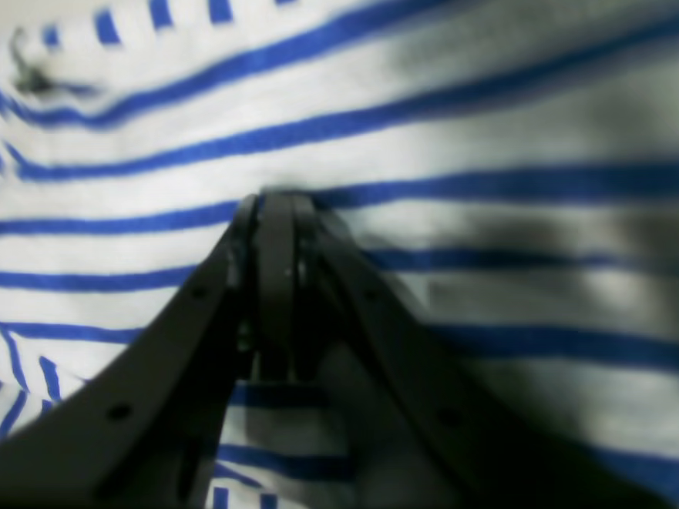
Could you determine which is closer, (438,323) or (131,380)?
(131,380)

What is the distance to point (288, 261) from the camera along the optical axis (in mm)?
88

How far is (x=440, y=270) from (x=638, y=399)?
5.5 cm

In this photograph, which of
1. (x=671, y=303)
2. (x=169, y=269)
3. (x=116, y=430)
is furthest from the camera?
(x=169, y=269)

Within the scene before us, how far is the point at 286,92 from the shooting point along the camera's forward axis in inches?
4.86

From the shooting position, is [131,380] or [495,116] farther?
[495,116]

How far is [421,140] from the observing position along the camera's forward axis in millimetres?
115

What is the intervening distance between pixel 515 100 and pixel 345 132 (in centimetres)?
4.2

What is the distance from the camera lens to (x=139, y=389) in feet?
0.190

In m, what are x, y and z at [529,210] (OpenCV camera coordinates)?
(0.046, -0.011, 0.111)

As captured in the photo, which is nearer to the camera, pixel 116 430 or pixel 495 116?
pixel 116 430

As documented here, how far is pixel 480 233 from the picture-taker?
11.6 centimetres

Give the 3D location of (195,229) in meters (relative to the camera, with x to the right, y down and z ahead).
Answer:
(-0.050, -0.009, 0.142)

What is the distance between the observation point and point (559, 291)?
0.370ft

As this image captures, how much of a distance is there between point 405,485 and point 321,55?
10.6 cm

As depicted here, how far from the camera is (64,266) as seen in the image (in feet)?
0.540

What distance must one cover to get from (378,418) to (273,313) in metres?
0.030

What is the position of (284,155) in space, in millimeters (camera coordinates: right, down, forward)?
(-17, -30, 128)

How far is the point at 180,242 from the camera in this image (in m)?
0.146

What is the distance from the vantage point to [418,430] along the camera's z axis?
0.058 m

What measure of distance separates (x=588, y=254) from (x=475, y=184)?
0.031m

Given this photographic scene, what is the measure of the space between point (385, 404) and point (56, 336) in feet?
0.557

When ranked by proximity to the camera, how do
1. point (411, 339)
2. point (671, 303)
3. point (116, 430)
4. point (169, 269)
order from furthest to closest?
point (169, 269)
point (671, 303)
point (411, 339)
point (116, 430)
